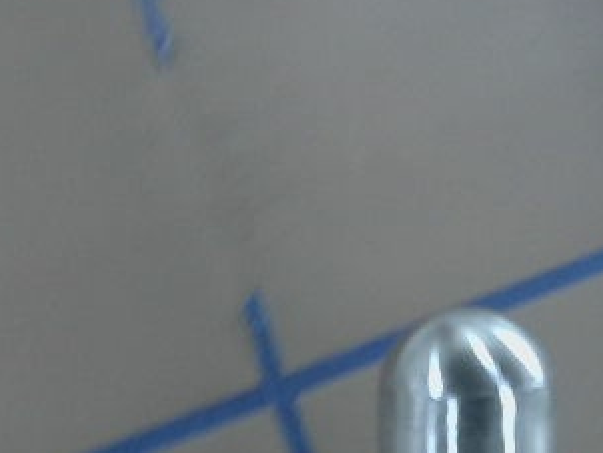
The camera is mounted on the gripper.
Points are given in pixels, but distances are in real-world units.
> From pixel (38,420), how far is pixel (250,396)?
8.2 cm.
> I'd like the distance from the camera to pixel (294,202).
40.2 cm.
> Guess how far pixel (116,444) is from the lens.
36.9 cm.
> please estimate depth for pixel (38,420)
37.2 cm.
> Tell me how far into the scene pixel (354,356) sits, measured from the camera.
38.5 cm.
